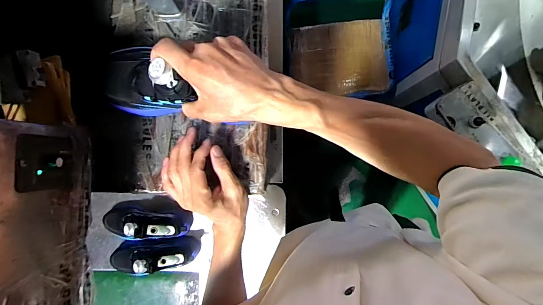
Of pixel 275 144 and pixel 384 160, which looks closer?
pixel 384 160

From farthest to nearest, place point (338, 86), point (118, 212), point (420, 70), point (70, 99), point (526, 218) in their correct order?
point (338, 86)
point (420, 70)
point (118, 212)
point (70, 99)
point (526, 218)

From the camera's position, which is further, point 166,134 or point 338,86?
point 338,86

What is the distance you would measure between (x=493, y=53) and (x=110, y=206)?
3.681ft

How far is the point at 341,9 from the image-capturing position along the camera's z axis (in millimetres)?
1462

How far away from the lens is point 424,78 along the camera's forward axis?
0.924 metres

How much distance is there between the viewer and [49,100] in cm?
39.9

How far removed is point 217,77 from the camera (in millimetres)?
294

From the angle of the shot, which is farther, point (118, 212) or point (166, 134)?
point (118, 212)

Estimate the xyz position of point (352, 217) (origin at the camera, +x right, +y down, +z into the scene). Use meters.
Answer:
(0.187, 0.150, 0.689)

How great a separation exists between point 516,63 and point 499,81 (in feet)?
0.209

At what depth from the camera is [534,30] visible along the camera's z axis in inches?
32.57

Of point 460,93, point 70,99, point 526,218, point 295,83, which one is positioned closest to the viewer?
point 526,218

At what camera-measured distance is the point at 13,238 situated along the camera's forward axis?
30.0 cm

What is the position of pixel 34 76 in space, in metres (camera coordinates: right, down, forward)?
(-0.296, -0.095, 0.373)

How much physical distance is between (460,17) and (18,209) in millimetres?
945

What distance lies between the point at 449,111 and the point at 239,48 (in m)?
0.639

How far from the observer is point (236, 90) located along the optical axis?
0.984 feet

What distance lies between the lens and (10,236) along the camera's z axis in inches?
11.67

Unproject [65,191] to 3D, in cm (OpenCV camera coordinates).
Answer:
(-24.9, 4.8, 36.2)

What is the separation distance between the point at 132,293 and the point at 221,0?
32.09 inches

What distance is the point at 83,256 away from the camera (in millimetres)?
388

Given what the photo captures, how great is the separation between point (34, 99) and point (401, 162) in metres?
0.459
